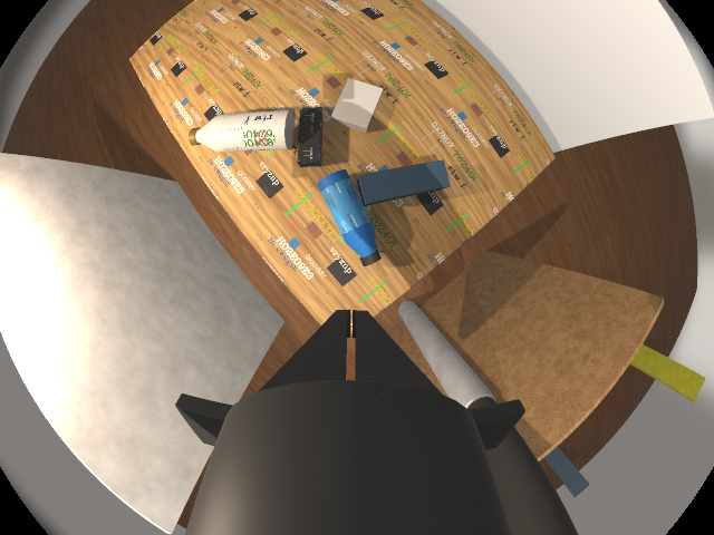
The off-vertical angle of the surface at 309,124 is 90°.
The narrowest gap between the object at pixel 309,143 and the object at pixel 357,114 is 1.4 cm.
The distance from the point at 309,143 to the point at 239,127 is 10.9 cm.
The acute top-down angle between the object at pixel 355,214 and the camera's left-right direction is 65°.
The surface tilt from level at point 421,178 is 0°.
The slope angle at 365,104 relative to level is 0°.
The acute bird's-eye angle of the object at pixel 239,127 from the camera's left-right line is 4°.
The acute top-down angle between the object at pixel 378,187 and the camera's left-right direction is 14°.
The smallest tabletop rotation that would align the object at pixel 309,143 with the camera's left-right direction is 90°.
